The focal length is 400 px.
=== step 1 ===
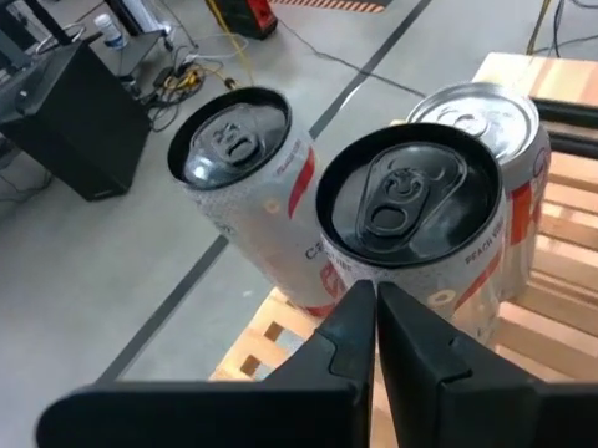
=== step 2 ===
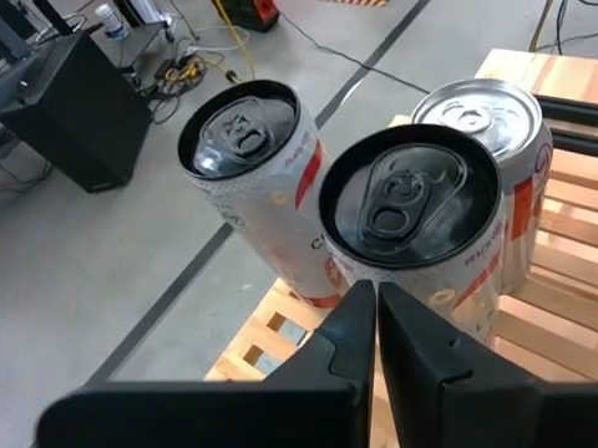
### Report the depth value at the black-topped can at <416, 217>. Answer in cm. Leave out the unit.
11.4

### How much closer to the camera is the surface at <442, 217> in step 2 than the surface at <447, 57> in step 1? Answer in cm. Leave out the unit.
183.5

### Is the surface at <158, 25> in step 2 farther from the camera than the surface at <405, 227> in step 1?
Yep

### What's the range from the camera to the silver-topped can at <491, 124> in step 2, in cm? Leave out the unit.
16.0

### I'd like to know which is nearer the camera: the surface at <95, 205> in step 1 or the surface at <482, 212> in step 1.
surface at <482, 212> in step 1

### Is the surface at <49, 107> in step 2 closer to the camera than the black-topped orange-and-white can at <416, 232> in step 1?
Nope

